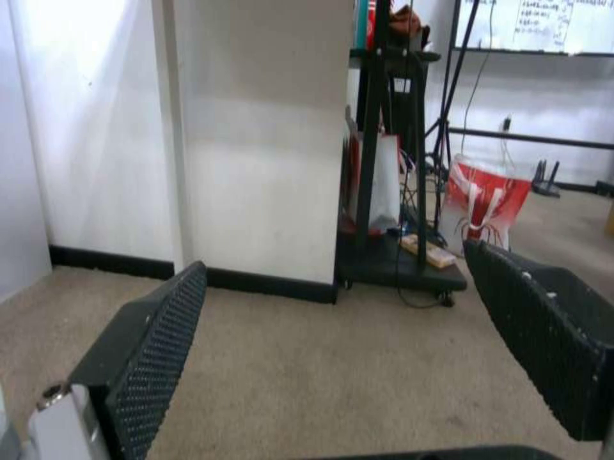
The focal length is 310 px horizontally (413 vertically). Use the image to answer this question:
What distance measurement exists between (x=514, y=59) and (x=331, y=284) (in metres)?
2.62

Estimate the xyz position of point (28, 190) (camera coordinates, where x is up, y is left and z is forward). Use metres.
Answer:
(0.094, 0.801, 0.887)

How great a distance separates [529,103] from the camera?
105.00 inches

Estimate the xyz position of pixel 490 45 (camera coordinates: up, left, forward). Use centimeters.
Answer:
(106.8, -137.5, 233.3)

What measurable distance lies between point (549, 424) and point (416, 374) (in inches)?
10.56

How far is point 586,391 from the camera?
0.07 meters

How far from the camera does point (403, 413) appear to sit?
650mm

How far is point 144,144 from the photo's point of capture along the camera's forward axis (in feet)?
2.92

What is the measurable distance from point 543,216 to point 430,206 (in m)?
0.91

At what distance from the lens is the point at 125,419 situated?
0.07 metres

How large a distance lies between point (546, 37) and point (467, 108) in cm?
62.1

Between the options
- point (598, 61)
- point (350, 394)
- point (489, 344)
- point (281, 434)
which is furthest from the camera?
point (598, 61)

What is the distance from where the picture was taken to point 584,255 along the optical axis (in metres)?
1.53

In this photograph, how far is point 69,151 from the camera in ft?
3.00

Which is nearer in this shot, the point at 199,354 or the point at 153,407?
the point at 153,407

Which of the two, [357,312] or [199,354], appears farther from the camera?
[357,312]

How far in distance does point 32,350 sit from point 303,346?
24.66 inches

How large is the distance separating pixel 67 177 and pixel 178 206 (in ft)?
1.34

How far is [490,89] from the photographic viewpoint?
2670mm

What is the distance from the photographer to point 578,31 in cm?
227.9

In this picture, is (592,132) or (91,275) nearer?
(91,275)

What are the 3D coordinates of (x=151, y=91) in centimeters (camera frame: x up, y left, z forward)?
(29.3, 42.7, 85.2)

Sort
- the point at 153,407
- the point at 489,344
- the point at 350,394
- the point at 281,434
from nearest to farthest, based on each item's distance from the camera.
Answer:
the point at 153,407 < the point at 281,434 < the point at 350,394 < the point at 489,344
